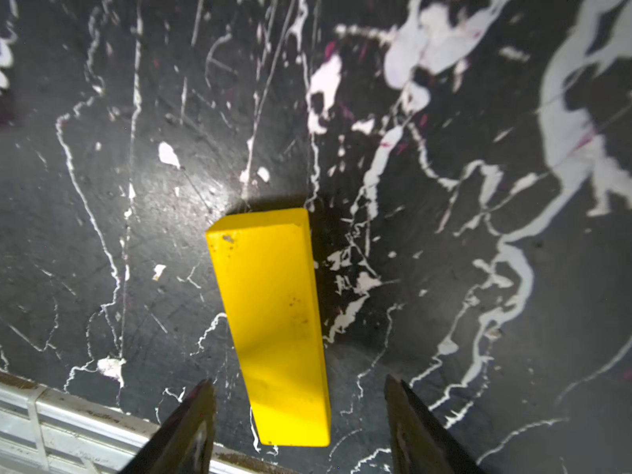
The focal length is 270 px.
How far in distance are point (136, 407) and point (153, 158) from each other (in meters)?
0.123

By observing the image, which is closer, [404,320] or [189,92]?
[189,92]

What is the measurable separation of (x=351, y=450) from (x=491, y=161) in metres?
0.134

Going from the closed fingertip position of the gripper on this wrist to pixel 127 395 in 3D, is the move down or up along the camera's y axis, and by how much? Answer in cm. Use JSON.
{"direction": "down", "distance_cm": 2.4}

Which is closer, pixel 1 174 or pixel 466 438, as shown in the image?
pixel 1 174

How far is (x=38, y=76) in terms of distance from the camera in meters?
0.078

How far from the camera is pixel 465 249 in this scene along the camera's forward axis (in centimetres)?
9.0

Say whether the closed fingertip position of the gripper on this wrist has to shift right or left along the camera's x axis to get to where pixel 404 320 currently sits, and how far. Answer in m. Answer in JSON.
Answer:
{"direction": "right", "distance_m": 0.037}

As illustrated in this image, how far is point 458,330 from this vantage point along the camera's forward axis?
10.1cm

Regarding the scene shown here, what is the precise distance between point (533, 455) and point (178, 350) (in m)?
0.165

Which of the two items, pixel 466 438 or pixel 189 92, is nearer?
pixel 189 92

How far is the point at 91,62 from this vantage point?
76 mm

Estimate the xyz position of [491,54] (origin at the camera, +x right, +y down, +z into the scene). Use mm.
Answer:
(45, -43, 70)

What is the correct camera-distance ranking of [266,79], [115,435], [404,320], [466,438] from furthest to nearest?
[115,435]
[466,438]
[404,320]
[266,79]

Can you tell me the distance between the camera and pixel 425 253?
0.298 ft

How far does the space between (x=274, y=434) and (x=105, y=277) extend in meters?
0.092

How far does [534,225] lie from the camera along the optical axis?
0.085 meters

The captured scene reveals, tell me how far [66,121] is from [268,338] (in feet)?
0.306

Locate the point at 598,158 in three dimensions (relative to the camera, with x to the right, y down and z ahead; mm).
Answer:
(78, -20, 78)

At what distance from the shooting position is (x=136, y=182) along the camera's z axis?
89 mm

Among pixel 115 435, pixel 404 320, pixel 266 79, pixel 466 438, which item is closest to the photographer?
pixel 266 79

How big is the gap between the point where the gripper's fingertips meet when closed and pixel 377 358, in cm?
3.3

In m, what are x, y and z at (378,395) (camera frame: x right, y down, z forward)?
(0.027, 0.065, 0.116)

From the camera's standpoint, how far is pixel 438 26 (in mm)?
69

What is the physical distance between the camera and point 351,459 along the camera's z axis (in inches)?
5.27

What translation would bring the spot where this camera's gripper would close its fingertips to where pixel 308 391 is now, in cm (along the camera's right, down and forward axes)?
(0.1, 0.2, 0.3)
